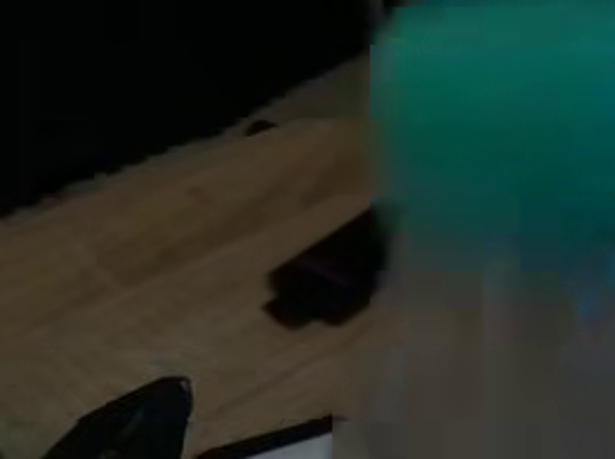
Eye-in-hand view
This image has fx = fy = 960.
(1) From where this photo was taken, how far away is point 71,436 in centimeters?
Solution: The range from the camera to point 71,436 is 9.7 cm.
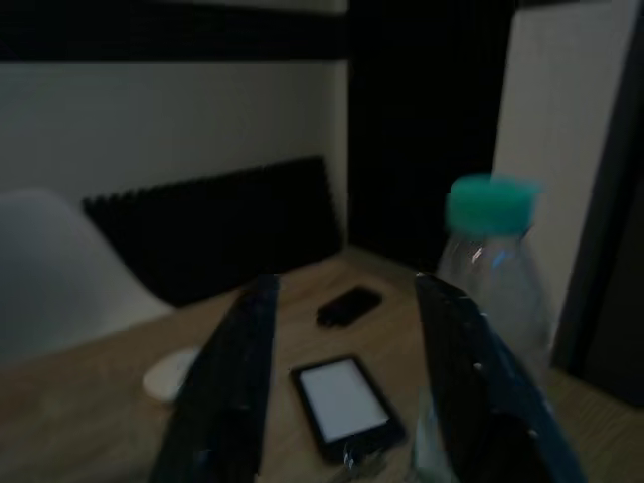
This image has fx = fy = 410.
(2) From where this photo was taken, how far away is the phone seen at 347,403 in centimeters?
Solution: The range from the camera to the phone seen at 347,403 is 34.1 cm.
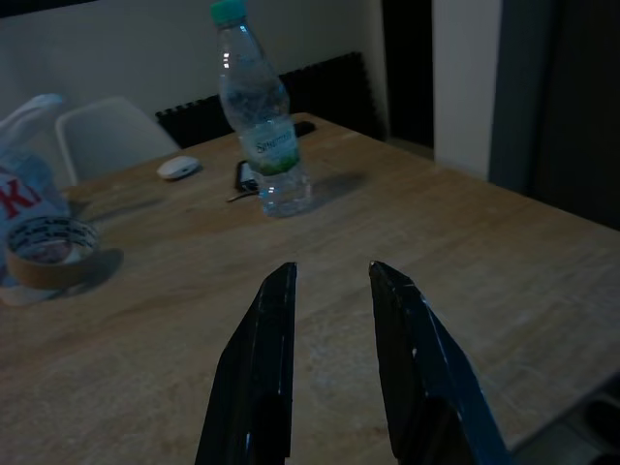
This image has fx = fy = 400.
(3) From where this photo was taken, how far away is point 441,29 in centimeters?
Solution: The range from the camera to point 441,29 is 79.7 cm.
